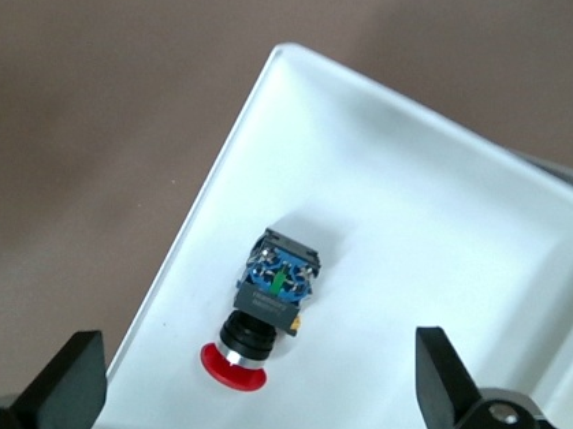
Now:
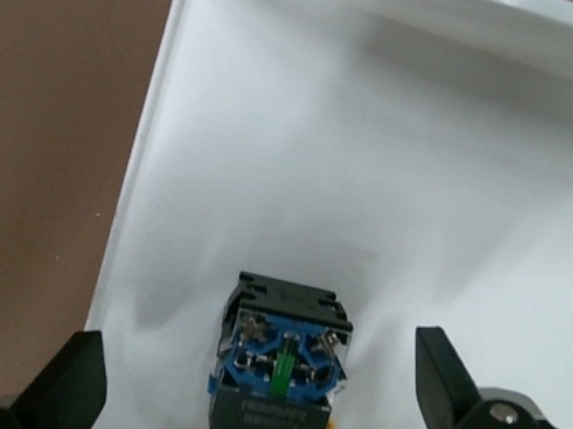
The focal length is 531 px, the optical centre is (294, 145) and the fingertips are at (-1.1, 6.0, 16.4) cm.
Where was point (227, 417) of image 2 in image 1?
[244, 299]
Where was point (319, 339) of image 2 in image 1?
[302, 269]
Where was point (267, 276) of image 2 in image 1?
[281, 233]
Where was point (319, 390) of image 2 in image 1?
[296, 296]
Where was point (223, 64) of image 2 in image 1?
[282, 113]
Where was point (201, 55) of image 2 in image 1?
[271, 106]
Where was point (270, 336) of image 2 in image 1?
[275, 261]
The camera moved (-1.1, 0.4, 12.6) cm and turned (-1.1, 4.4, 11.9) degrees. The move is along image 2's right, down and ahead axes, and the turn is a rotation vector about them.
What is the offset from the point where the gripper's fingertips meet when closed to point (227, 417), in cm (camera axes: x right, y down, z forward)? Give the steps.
Same point in image 1: (244, 299)
Lens distortion: small
With the camera's turn undone = (244, 299) rotated by (1.1, -4.4, -11.9) degrees = (235, 300)
Disparity in y = 300 - 417 = -117 px
Pixels from centre = 300 - 145 = 155 px
Depth = (focal length * move down - pixels from centre * move ahead) / disparity = (531 * 0.4 - 155 * 12.6) / (-117) = (212.4 - 1953) / (-117) = -1740.6 / (-117) = 14.9 cm
Right of the camera = (x - centre x) * depth / focal length = (227 - 294) * 14.9 / 531 = -1.9 cm
Down from the camera = (y - centre y) * depth / focal length = (417 - 145) * 14.9 / 531 = 7.6 cm
Offset = (right, down, depth) - fingertips = (-1.9, 7.6, 14.9) - (-1.1, 6.0, 16.4) = (-0.8, 1.6, -1.5) cm
Is that point where the fingertips would close? maybe
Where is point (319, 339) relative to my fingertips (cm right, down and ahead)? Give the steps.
Same point in image 1: (302, 269)
Lens distortion: small
With the camera's turn undone = (302, 269) rotated by (1.1, -4.4, -11.9) degrees = (286, 258)
Disparity in y = 258 - 339 = -81 px
Pixels from centre = 258 - 145 = 113 px
Depth = (focal length * move down - pixels from centre * move ahead) / disparity = (531 * 0.4 - 113 * 12.6) / (-81) = (212.4 - 1423.8) / (-81) = -1211.4 / (-81) = 15.0 cm
Right of the camera = (x - centre x) * depth / focal length = (319 - 294) * 15.0 / 531 = 0.7 cm
Down from the camera = (y - centre y) * depth / focal length = (339 - 145) * 15.0 / 531 = 5.5 cm
Offset = (right, down, depth) - fingertips = (0.7, 5.5, 15.0) - (-1.1, 6.0, 16.4) = (1.8, -0.5, -1.4) cm
Is that point where the fingertips would close? yes
